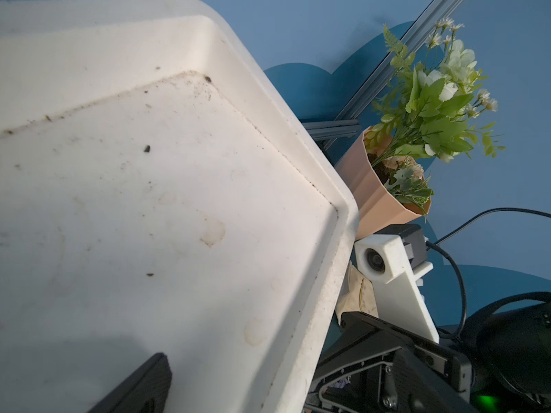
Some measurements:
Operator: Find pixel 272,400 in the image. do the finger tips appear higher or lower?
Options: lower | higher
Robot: higher
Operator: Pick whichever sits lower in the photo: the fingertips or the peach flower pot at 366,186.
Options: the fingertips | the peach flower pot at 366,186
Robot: the fingertips
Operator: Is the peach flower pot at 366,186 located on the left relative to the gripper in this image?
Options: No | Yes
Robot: No
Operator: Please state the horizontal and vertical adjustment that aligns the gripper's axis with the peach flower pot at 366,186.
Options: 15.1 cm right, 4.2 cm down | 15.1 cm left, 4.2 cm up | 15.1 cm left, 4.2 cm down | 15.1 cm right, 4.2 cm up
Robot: 15.1 cm right, 4.2 cm down
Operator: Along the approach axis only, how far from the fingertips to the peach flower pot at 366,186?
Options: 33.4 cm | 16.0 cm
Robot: 33.4 cm
